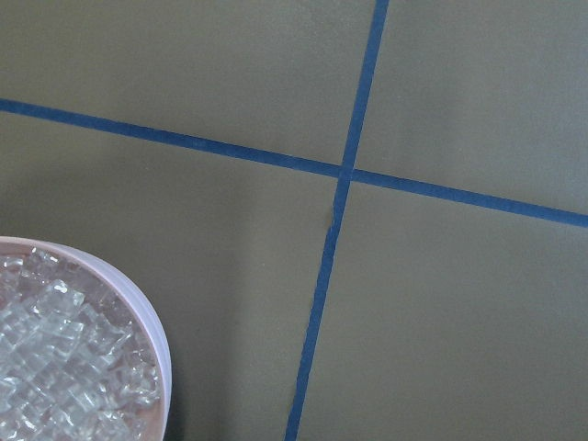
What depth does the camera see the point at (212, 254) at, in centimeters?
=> 35.2cm
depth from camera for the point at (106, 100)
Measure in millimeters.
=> 344mm
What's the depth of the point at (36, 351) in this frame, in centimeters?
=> 28.9cm
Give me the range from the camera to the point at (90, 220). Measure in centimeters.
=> 35.0cm
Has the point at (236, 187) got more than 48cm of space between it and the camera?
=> no
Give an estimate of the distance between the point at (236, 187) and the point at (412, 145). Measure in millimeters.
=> 147mm
